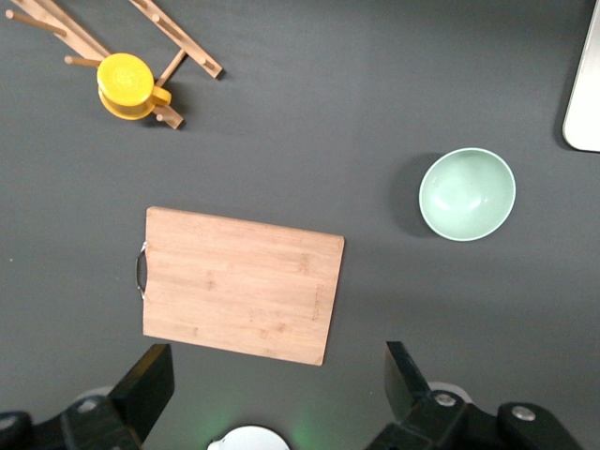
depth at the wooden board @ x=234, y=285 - 24.4 in
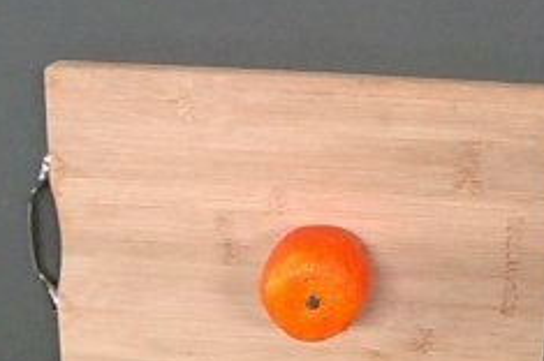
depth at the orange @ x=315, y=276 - 21.0 in
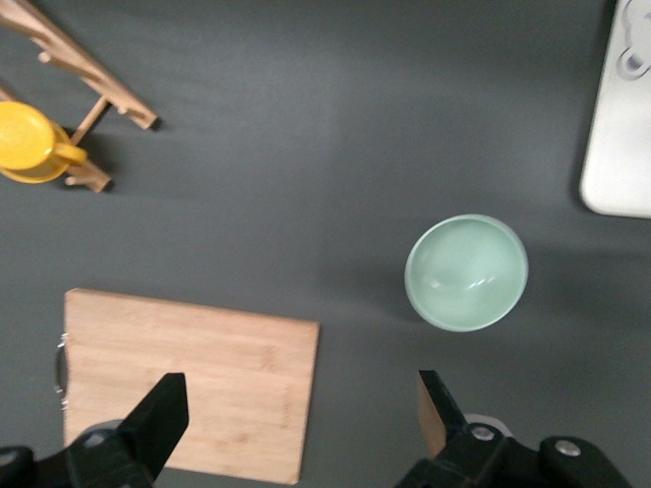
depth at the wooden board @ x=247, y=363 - 20.3 in
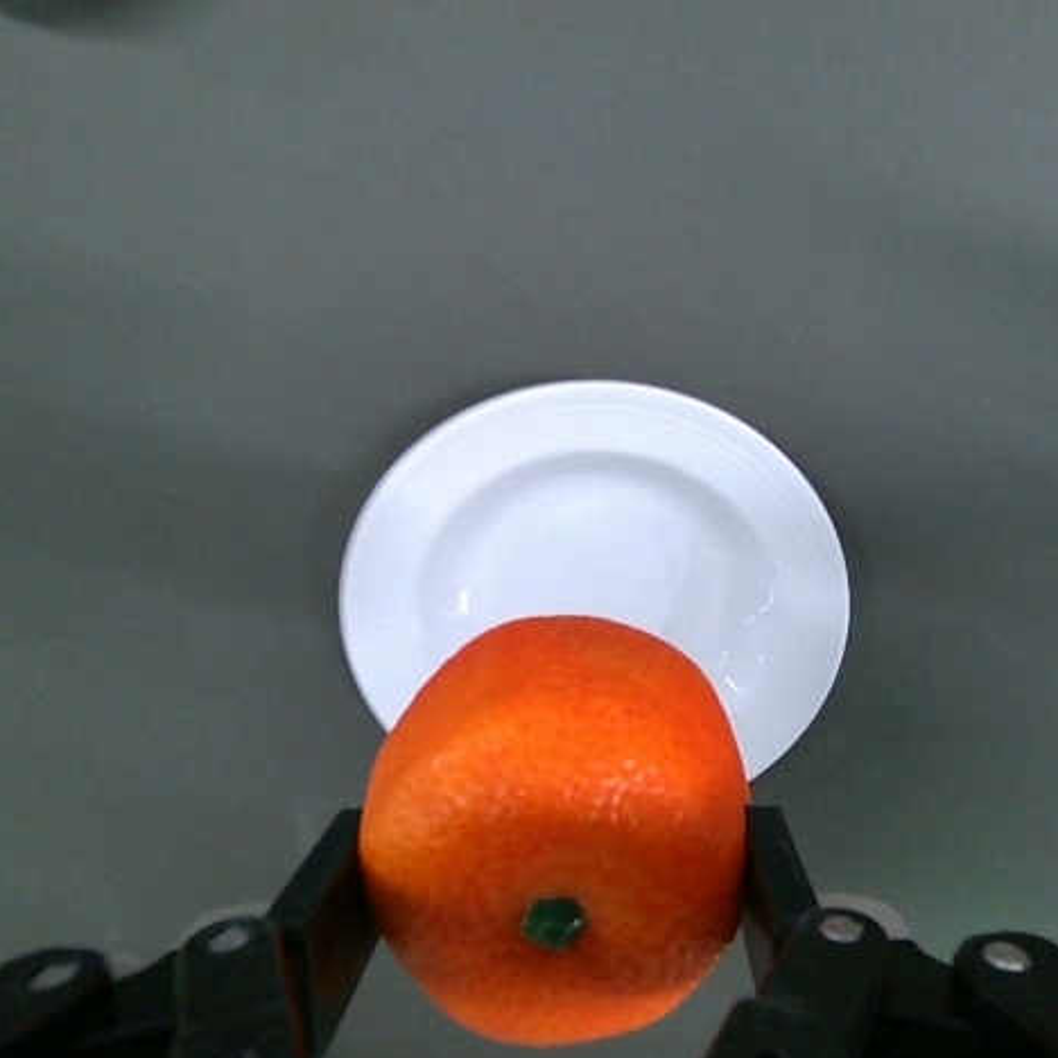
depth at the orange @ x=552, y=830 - 4.9 in
